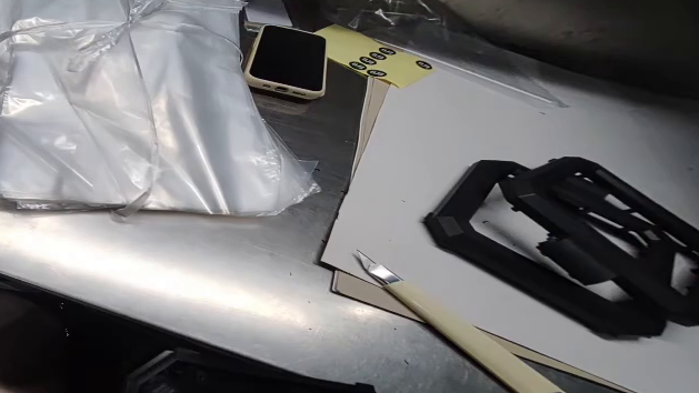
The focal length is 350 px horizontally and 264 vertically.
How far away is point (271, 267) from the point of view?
239 millimetres

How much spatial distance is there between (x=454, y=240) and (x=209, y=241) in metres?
0.165

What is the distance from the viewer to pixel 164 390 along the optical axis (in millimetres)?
117

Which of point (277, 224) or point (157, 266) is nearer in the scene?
point (157, 266)

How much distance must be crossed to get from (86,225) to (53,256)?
0.118ft

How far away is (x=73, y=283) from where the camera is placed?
154mm

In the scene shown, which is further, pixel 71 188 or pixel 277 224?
pixel 277 224

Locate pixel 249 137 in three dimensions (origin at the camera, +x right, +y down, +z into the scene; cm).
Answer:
(-6.2, -5.9, 28.0)

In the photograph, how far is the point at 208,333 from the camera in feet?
0.605

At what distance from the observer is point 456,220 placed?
32.9 cm

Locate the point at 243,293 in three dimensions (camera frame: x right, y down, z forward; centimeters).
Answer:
(-5.0, 7.6, 21.3)

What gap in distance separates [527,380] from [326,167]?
0.200 metres

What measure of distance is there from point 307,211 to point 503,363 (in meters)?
0.149

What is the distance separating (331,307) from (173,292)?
0.096 m

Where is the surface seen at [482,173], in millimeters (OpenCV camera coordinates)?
(87, -21, 386)

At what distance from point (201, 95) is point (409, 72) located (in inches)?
11.11

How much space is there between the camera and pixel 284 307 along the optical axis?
22.3 centimetres

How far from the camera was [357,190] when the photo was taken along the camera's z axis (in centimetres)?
32.4

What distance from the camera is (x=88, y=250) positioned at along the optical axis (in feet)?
0.562

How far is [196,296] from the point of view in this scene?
19.4cm
